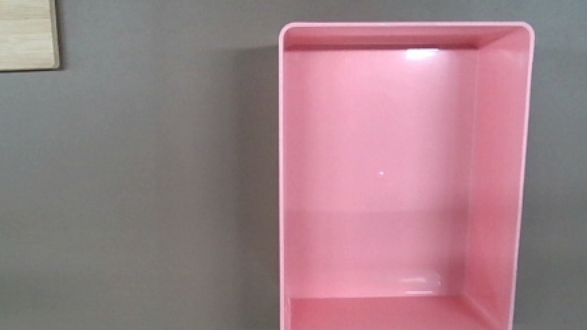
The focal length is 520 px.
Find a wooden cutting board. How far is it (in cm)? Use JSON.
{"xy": [20, 18], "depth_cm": 56.4}
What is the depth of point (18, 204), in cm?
60.7
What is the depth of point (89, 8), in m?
0.572
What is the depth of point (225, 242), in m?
0.619
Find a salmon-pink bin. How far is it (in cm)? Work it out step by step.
Location: (294, 193)
Edge pixels: (279, 184), (523, 184)
Span in pixels = 523 - 279 = 244 px
Real span ≈ 26.0 cm
Distance from the camera = focal length × real span / span in pixels = 520 × 26.0 / 244 = 55.4 cm
